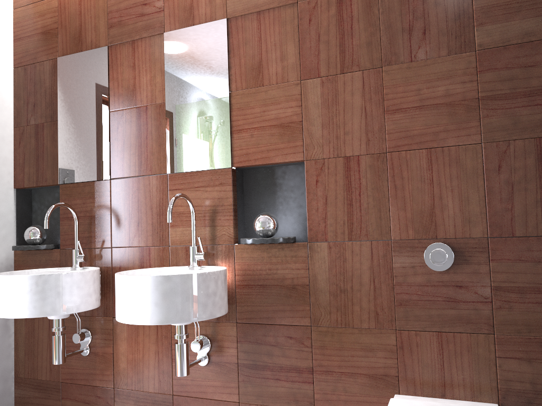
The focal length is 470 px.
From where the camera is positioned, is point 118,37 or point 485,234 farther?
point 118,37

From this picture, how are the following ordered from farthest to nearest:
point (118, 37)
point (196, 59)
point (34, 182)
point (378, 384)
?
point (34, 182), point (118, 37), point (196, 59), point (378, 384)

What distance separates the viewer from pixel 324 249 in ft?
5.84

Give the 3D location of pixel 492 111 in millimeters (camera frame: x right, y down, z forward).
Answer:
(740, -307, 1568)

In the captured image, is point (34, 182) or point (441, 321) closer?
point (441, 321)

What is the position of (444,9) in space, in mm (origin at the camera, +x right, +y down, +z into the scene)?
(609, -681, 1648)

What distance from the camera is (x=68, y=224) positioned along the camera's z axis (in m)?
2.27

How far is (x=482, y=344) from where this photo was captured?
1.56 m

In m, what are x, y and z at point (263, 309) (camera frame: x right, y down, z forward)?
(-0.03, 0.42, 1.86)

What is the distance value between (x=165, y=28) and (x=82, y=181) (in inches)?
32.0

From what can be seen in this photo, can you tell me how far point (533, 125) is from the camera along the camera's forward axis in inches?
59.9

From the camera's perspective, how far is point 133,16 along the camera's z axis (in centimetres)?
217

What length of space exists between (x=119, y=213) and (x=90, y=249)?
238mm

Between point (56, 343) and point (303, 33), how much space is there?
1.67 meters

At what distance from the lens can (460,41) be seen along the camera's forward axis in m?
1.62

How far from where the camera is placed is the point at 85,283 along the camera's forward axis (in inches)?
76.5

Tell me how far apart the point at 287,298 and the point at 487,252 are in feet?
2.42

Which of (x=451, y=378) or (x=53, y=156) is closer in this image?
(x=451, y=378)

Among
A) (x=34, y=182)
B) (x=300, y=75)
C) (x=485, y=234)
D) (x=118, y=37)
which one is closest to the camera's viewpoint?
(x=485, y=234)

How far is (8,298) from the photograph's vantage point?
6.00 ft

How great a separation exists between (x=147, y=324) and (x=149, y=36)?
4.26 feet

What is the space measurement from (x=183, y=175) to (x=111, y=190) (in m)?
0.39

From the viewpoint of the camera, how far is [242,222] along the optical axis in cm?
202
